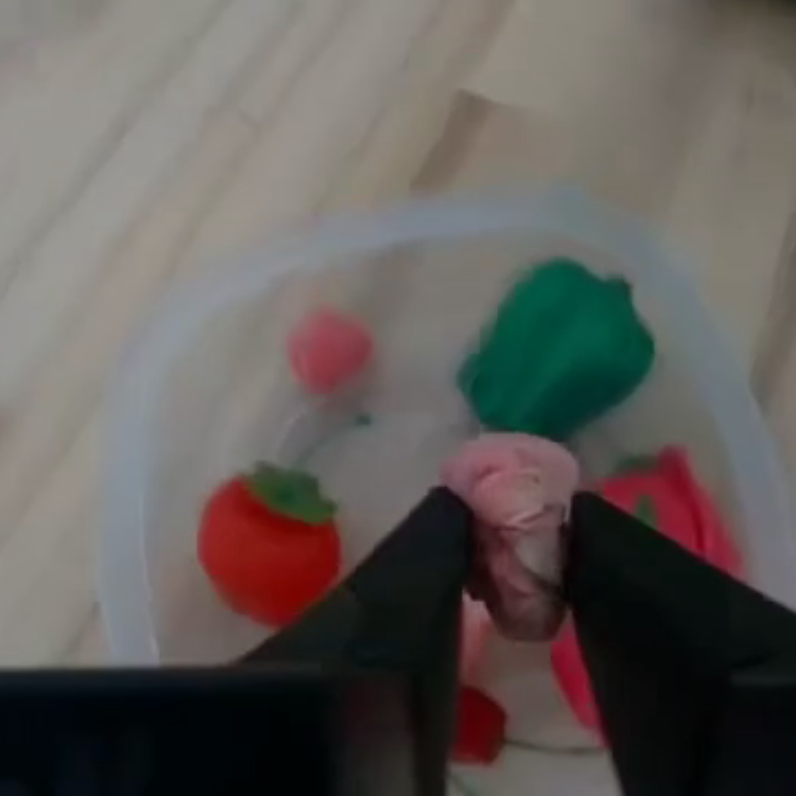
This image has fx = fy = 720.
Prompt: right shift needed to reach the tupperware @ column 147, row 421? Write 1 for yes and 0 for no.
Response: 0

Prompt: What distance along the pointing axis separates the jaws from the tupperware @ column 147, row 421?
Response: 12.4 cm

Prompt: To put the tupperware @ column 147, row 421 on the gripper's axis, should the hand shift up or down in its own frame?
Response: down

